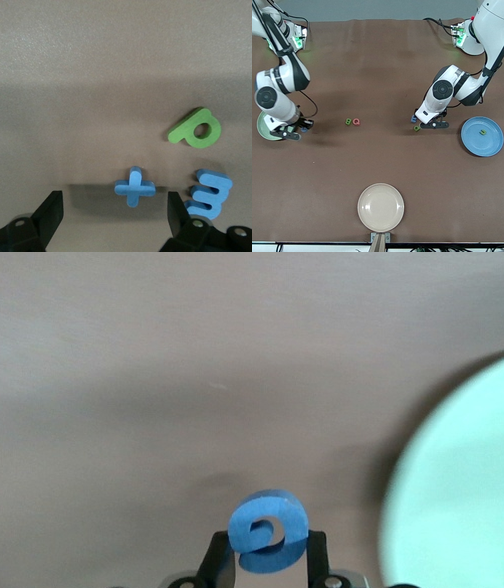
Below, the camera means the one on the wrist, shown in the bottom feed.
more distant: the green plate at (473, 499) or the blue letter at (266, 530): green plate
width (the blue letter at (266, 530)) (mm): 31
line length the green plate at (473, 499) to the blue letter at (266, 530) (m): 0.130
